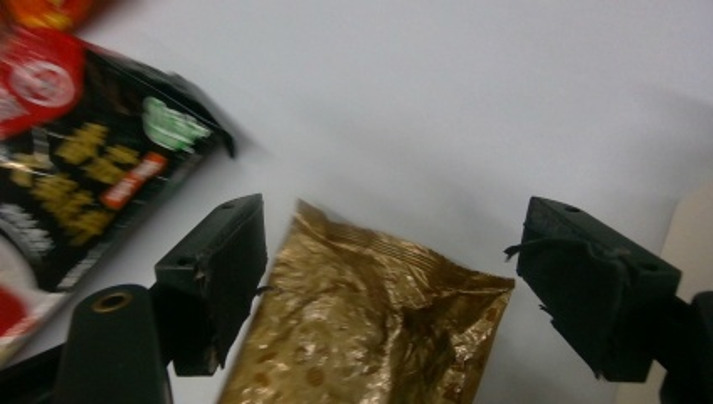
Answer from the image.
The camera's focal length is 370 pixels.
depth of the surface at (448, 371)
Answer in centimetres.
approximately 12.2 cm

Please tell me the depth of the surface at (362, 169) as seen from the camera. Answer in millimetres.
approximately 188 mm

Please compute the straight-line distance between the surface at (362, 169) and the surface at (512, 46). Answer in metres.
approximately 0.118 m

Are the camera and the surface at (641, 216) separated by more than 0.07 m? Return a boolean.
true

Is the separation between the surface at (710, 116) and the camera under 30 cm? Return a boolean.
true

